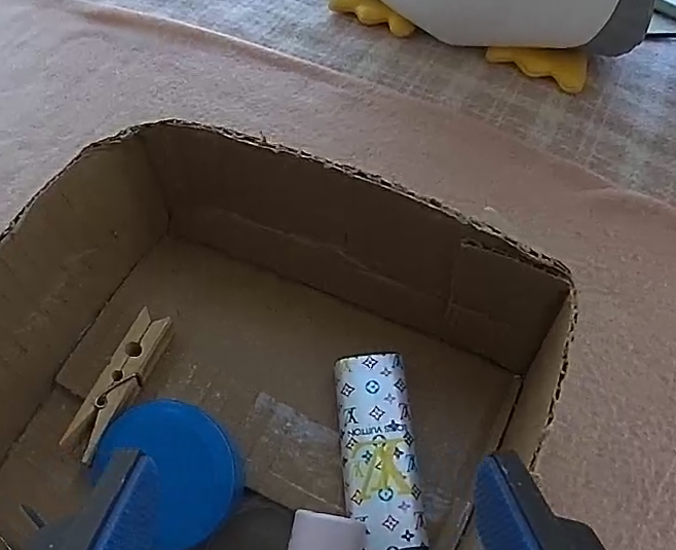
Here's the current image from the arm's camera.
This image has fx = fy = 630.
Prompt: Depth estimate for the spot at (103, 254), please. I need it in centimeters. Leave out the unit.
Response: 22.9

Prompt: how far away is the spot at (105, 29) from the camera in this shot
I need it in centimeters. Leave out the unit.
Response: 35.8

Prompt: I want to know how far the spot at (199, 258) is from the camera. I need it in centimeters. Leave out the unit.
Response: 24.8

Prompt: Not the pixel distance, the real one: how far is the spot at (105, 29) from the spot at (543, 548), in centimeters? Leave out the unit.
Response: 37.9

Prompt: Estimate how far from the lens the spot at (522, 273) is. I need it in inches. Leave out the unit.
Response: 6.9

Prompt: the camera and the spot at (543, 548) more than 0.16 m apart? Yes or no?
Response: no

